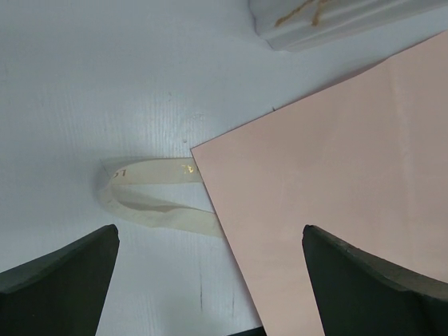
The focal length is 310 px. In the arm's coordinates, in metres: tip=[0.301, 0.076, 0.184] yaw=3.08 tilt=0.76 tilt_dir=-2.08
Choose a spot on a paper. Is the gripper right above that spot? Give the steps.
Paper: pixel (362, 160)
Where the gripper would land: (146, 180)
Gap right in the picture ≈ 0.268 m
Gap up in the picture ≈ 0.010 m
Picture right, in the arm's axes = (cos(yaw), sin(yaw)) = (cos(3.08), sin(3.08)) = (-0.998, 0.062)
Picture up, in the arm's axes = (-sin(yaw), cos(yaw)) = (-0.062, -0.998)
Move = gap right × picture right + gap up × picture up = 0.268 × (-0.998, 0.062) + 0.010 × (-0.062, -0.998) = (-0.268, 0.007) m
New position = tip + move = (0.301, 0.076) + (-0.268, 0.007) = (0.033, 0.083) m
Length of the move = √((-0.268)² + 0.007²) = 0.268 m
Lined up (within 0.02 m)? 0.268 ≥ 0.02, so no
